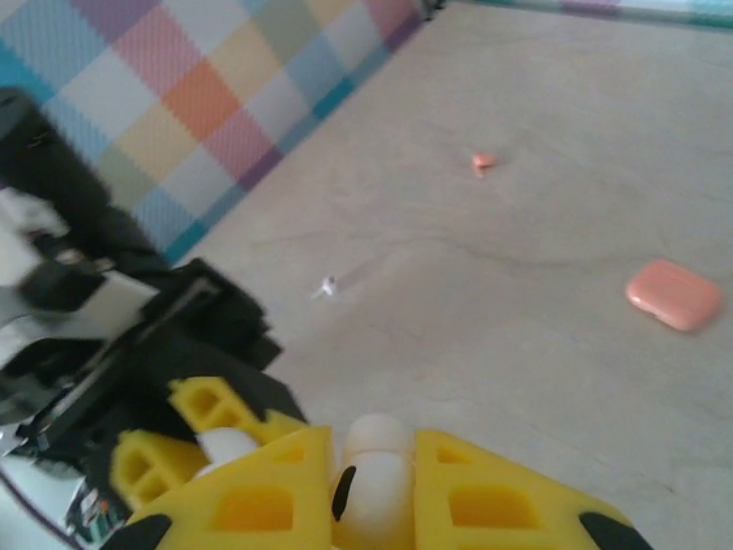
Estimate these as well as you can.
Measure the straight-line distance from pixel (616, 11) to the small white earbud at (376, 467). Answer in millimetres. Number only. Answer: 737
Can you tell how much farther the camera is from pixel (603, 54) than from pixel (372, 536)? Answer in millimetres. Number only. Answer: 521
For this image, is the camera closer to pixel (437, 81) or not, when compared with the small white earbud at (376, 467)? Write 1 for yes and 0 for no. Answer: 0
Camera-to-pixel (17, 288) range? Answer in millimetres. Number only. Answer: 153
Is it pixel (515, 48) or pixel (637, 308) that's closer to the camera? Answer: pixel (637, 308)
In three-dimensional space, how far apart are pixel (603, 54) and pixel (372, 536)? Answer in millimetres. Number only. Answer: 661
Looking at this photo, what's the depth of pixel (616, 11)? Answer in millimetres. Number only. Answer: 638
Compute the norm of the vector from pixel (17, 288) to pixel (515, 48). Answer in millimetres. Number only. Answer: 675
